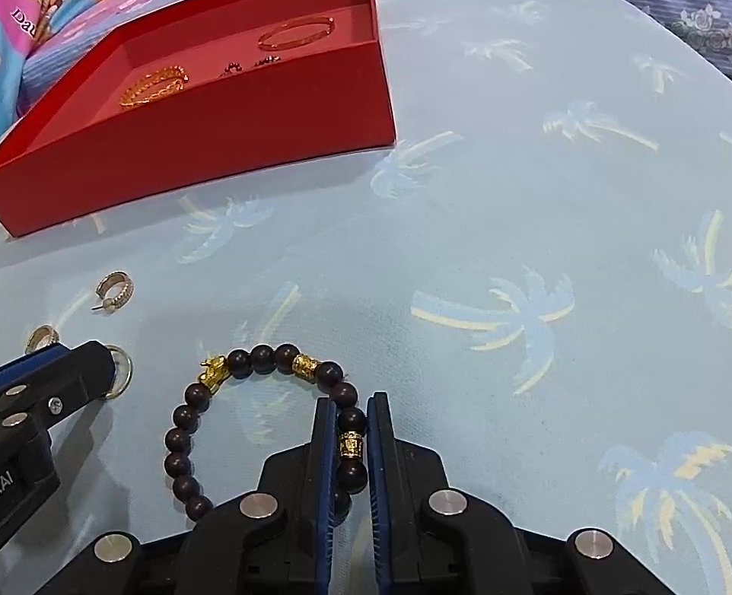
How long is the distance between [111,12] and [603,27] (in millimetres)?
576

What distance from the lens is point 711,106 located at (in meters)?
0.189

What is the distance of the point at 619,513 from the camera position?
9.7 cm

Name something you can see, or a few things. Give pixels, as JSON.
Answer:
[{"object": "dark beaded bracelet", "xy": [198, 394]}]

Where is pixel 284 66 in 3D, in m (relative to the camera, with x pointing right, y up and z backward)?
(-0.031, 0.091, -0.168)

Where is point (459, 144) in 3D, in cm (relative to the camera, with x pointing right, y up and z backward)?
(4.1, 6.6, -19.5)

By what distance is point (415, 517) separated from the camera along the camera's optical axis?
7.8cm

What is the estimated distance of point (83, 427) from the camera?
0.465ft

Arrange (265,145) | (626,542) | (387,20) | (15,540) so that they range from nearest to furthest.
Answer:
(626,542), (15,540), (265,145), (387,20)

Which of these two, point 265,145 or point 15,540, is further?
point 265,145

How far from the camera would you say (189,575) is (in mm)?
58

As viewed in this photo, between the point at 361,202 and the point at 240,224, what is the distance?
0.051 meters

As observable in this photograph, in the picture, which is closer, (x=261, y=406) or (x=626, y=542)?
(x=626, y=542)

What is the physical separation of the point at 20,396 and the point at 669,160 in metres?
0.246

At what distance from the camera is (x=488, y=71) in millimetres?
233

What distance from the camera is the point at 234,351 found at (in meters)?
0.145

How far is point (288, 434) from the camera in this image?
129 millimetres

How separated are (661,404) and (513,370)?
45 millimetres
